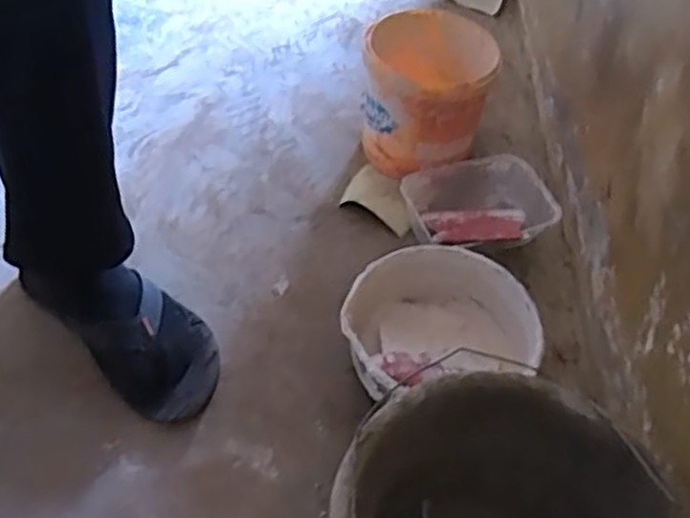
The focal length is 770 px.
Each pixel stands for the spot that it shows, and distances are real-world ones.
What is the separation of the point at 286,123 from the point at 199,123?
0.392 ft

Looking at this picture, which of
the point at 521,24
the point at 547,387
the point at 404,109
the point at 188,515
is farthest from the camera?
the point at 521,24

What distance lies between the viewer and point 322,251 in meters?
0.91

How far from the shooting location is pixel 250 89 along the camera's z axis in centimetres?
110.5

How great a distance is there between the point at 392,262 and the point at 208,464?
277 millimetres

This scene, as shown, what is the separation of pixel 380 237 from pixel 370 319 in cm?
15.5

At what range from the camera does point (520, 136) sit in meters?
1.08

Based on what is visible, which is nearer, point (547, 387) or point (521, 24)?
point (547, 387)

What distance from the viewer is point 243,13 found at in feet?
4.04

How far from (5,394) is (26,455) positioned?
0.07m

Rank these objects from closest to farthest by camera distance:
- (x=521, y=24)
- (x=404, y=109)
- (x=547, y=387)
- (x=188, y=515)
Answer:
(x=547, y=387) < (x=188, y=515) < (x=404, y=109) < (x=521, y=24)

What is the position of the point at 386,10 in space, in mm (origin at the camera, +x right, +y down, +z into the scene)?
(70, -427, 1295)

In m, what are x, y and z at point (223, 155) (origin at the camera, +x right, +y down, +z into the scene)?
(-0.160, -0.138, 1.011)

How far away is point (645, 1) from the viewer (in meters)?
0.74

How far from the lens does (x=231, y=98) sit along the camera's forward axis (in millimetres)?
1088

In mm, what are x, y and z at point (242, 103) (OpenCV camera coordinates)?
(-145, -221, 1082)

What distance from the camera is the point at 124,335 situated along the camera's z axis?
2.464 feet

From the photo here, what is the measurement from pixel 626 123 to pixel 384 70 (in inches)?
11.29

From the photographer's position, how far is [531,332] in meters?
0.77

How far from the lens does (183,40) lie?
1164 mm

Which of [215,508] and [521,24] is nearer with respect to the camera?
[215,508]

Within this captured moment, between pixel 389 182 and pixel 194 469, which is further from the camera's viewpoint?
pixel 389 182

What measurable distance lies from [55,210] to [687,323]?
562mm
